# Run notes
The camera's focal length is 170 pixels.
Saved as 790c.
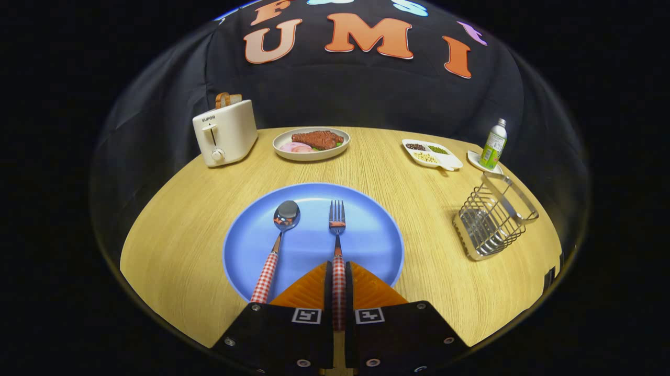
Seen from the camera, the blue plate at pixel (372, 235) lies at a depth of 8 in.
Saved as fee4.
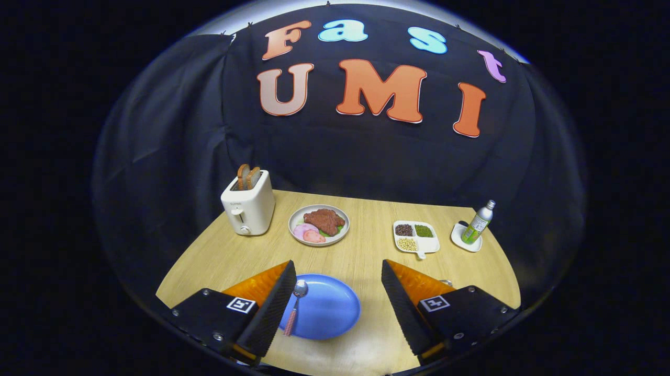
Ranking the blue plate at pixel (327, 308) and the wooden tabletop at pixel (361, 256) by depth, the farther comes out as the wooden tabletop.
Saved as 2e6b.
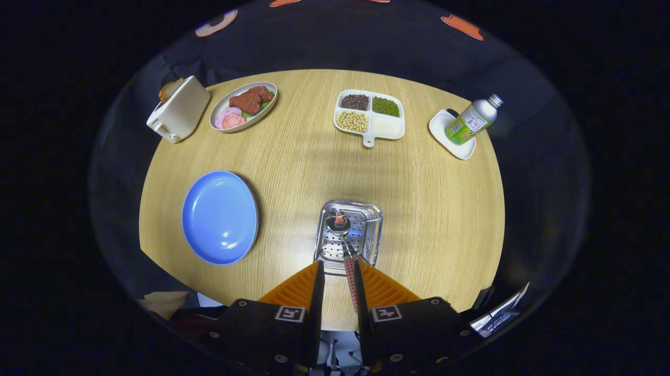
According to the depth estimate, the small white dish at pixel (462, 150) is 12 in from the camera.
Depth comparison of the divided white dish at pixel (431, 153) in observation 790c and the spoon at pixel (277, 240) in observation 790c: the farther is the divided white dish.
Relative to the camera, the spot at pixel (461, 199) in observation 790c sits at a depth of 11 in.
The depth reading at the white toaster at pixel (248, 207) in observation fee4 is 17 in.
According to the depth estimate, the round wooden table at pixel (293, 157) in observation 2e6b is 12 in from the camera.
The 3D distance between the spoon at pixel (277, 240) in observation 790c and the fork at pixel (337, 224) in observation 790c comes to 3 in.
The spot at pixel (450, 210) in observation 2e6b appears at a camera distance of 11 in.
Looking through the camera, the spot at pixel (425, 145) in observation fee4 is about 24 in away.
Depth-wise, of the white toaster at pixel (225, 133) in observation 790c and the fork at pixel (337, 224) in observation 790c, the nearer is the fork.
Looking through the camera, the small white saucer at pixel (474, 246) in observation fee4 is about 17 in away.
